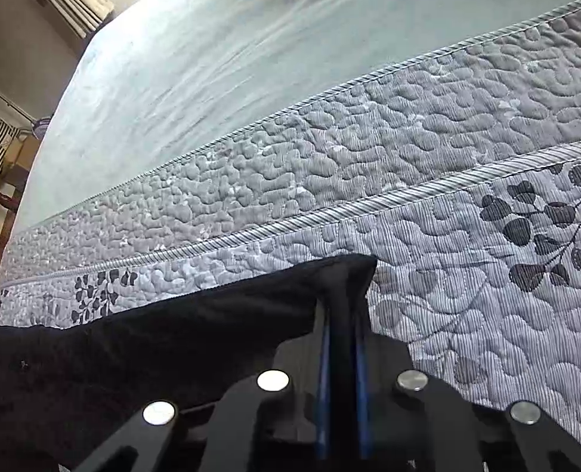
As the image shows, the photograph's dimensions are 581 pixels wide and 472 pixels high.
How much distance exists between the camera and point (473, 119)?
279mm

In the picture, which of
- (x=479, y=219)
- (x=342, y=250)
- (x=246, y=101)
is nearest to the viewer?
(x=479, y=219)

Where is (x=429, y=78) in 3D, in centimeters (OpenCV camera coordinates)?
(13.5, -15.8, 32.2)

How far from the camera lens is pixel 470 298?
0.234 metres

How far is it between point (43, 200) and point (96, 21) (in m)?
1.305

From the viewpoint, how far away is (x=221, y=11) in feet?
2.271

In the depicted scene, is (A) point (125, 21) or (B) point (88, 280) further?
(A) point (125, 21)

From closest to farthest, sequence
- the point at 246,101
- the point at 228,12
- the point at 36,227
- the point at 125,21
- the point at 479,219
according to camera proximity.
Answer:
the point at 479,219
the point at 246,101
the point at 228,12
the point at 36,227
the point at 125,21

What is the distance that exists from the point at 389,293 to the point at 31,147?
2.729 metres

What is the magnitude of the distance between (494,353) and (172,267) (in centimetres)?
35.3

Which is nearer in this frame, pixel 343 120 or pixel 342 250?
pixel 342 250

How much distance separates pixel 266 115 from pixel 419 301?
11.89 inches

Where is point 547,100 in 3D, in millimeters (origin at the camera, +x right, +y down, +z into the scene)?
(218, -117, 242)

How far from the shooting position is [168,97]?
632mm

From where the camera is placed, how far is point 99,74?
3.118 ft

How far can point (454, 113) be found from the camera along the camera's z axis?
29.2 centimetres

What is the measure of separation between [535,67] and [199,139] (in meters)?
0.438

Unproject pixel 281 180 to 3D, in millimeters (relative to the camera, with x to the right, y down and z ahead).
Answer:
(-9, -58, 380)

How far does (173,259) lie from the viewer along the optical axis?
0.427 m

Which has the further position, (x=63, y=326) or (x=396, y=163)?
(x=63, y=326)

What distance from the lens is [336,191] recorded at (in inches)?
13.10

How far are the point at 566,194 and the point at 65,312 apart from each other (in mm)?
690

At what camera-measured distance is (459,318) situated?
0.233 m
